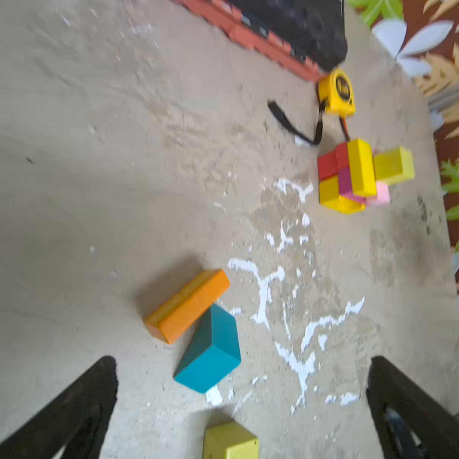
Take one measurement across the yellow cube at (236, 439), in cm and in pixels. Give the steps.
Physical size ≈ 4.0 cm
Edges: (203, 439), (258, 439)
Apparent size = 258 - 203 = 55 px
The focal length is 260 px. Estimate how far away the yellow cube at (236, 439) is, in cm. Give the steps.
Distance = focal length × physical size / apparent size = 260 × 4.0 / 55 = 18.9 cm
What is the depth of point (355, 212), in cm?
37.6
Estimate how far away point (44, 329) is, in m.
0.146
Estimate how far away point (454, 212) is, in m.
0.695
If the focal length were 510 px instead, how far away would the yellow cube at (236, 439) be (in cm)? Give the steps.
Distance = focal length × physical size / apparent size = 510 × 4.0 / 55 = 37.1 cm
